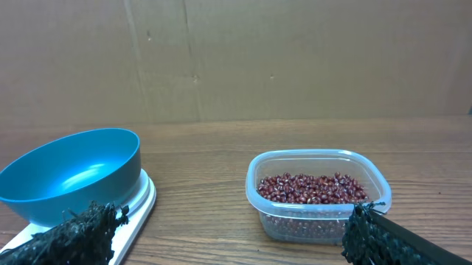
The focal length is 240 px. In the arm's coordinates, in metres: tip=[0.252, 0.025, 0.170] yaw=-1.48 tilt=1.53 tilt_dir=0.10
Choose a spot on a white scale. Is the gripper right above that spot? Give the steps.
White scale: pixel (140, 202)
Spot straight below the gripper: below the image
Offset right in the image ~ -0.142 m
Offset up in the image ~ 0.180 m
Image right, in the arm's axes = (cos(yaw), sin(yaw)) = (cos(-1.48), sin(-1.48)) = (0.091, -0.996)
Image up, in the arm's axes = (-sin(yaw), cos(yaw)) = (0.996, 0.091)
Move = offset right * image right + offset up * image up = -0.142 * (0.091, -0.996) + 0.180 * (0.996, 0.091) = (0.166, 0.158) m
Goal = tip + move = (0.252, 0.025) + (0.166, 0.158) = (0.418, 0.183) m
Length of the move = sqrt(0.166**2 + 0.158**2) = 0.229 m
Lined up (within 0.02 m)? 0.229 >= 0.02, so no
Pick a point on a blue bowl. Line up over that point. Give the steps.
Blue bowl: pixel (79, 170)
Spot straight below the gripper: below the image
Offset right in the image ~ -0.261 m
Offset up in the image ~ 0.241 m
Image right, in the arm's axes = (cos(yaw), sin(yaw)) = (cos(-1.48), sin(-1.48)) = (0.091, -0.996)
Image up, in the arm's axes = (-sin(yaw), cos(yaw)) = (0.996, 0.091)
Move = offset right * image right + offset up * image up = -0.261 * (0.091, -0.996) + 0.241 * (0.996, 0.091) = (0.216, 0.282) m
Goal = tip + move = (0.252, 0.025) + (0.216, 0.282) = (0.468, 0.307) m
Length of the move = sqrt(0.216**2 + 0.282**2) = 0.355 m
Lined up before the move (within 0.02 m)? 0.355 >= 0.02, so no
